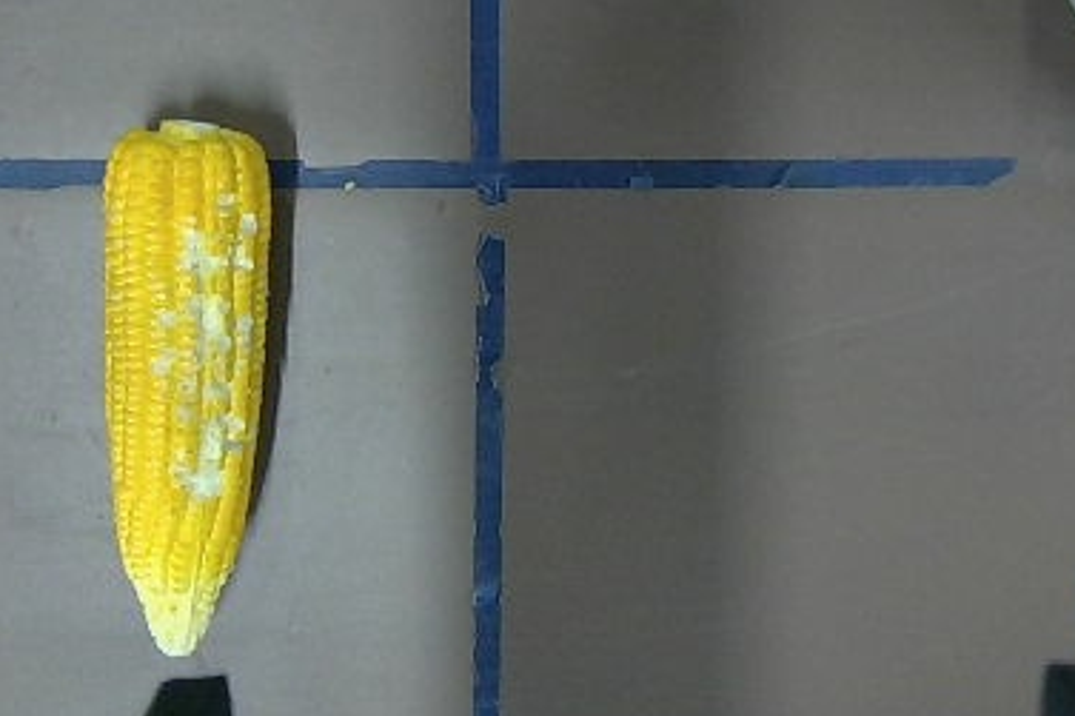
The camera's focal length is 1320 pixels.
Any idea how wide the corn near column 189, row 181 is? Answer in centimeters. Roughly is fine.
5

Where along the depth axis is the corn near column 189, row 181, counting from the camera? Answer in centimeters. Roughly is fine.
40

